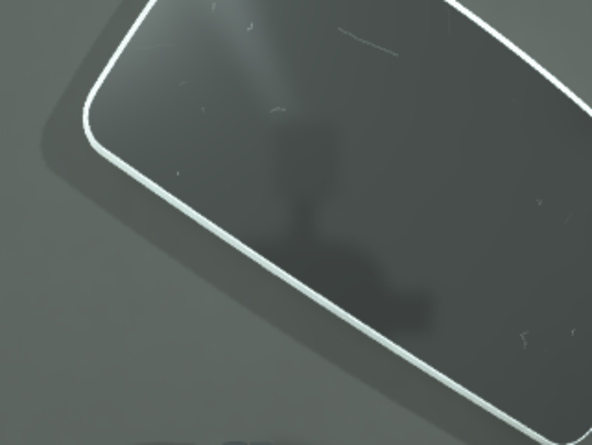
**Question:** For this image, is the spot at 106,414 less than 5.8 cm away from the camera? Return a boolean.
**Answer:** false

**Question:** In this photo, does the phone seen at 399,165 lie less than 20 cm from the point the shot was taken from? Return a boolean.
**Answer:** true

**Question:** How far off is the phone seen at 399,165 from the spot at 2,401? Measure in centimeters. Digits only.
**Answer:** 12.6

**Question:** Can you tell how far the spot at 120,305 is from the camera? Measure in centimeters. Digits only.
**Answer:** 12.7

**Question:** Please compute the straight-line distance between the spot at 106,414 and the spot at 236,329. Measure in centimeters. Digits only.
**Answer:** 4.5

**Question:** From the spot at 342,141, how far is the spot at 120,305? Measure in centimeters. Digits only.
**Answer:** 6.7

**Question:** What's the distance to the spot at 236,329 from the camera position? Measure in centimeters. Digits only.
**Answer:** 12.7

